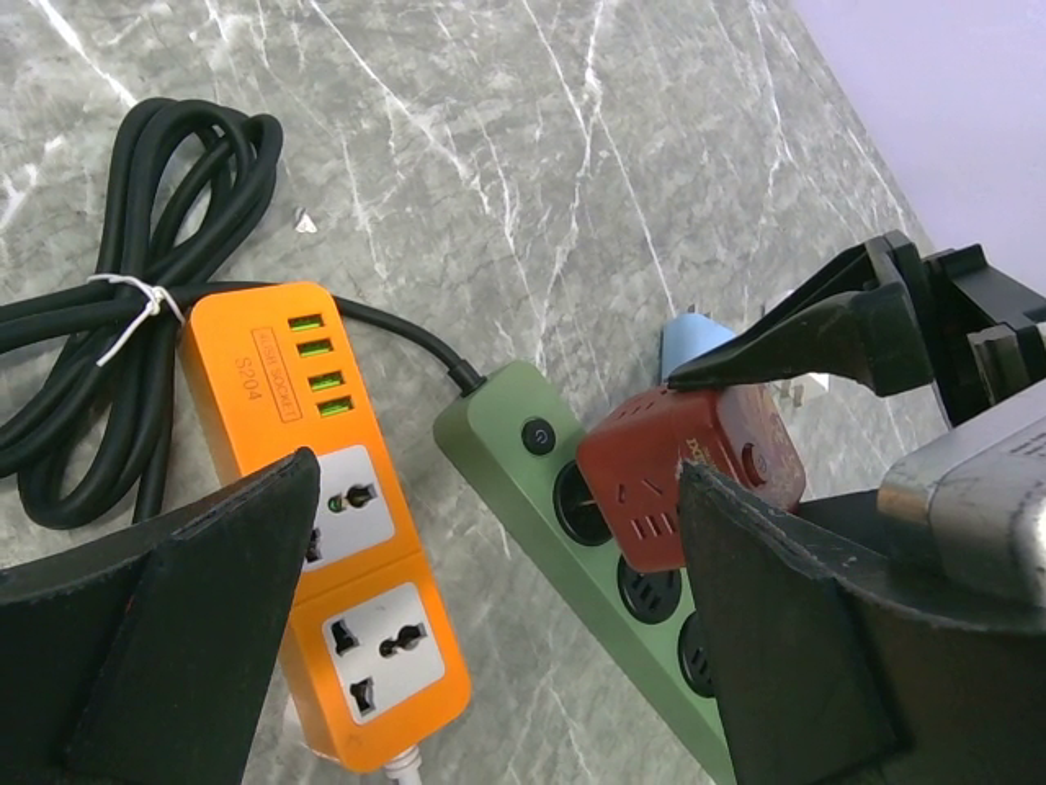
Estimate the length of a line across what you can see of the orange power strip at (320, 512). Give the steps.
True span ≈ 15.7 cm
Edges: (245, 289), (402, 751)
Span in pixels = √((402 − 245)² + (751 − 289)²) = 488 px
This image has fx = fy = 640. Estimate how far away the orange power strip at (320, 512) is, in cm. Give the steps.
Distance from the camera = focal length × true span ÷ span in pixels = 640 × 15.7 ÷ 488 = 20.6 cm
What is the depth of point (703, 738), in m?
0.283
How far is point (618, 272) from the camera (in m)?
0.367
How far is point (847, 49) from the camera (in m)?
0.635
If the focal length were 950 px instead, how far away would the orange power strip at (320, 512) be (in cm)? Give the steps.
Distance from the camera = focal length × true span ÷ span in pixels = 950 × 15.7 ÷ 488 = 30.6 cm
